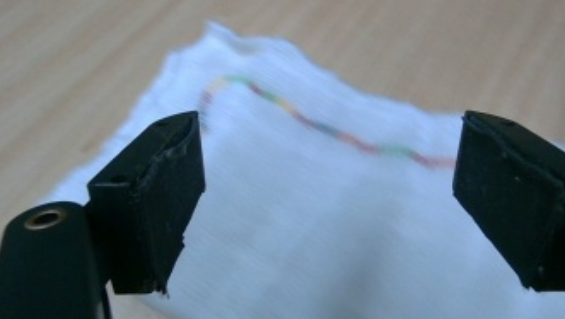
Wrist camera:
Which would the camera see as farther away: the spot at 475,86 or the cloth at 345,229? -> The spot at 475,86
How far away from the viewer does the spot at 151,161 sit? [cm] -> Roughly 7.7 cm
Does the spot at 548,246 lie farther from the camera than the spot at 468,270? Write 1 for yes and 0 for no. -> 0
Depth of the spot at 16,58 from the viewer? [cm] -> Roughly 24.0 cm
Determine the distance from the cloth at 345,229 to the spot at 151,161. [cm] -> Roughly 10.8 cm
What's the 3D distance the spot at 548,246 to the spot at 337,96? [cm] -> Roughly 14.0 cm
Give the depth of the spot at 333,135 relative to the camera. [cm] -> Roughly 18.7 cm
